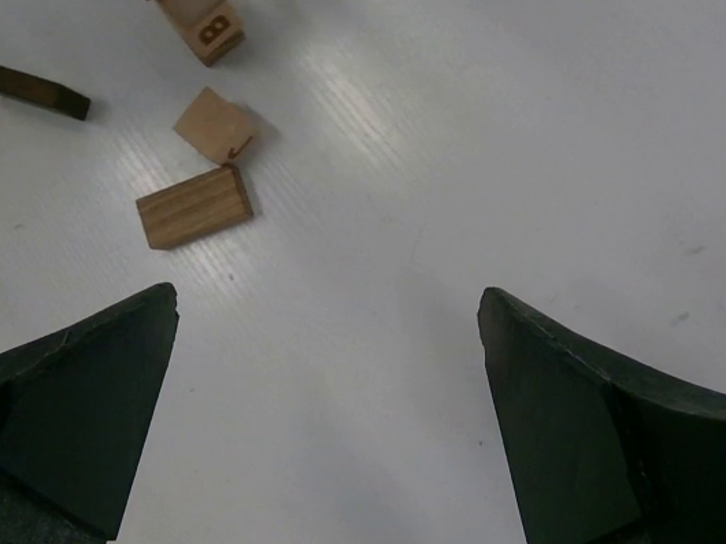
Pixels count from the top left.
### Panning which way, left or right, would be sensible if you want the small cube near (219, 130) centred in the shot?
1. right 2. left
2

### If a sideways scanning beam hits the small cube near (219, 130) after the dark brown block near (15, 84), is it travelling toward the left or right?
1. right 2. left
1

